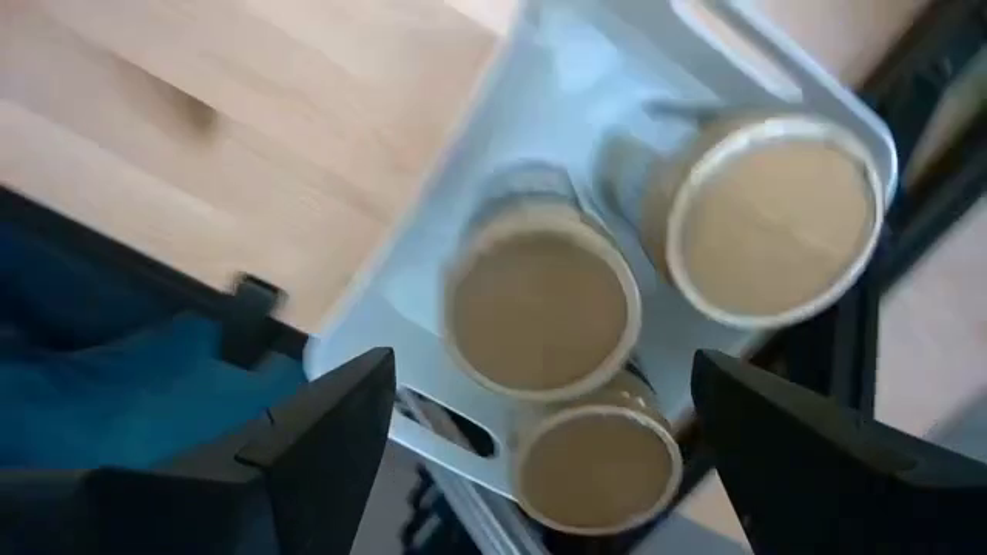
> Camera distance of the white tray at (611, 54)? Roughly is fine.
22 cm
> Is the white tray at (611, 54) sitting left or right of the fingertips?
right
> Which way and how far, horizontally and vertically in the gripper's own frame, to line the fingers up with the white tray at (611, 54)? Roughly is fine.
4 cm to the right / 7 cm up
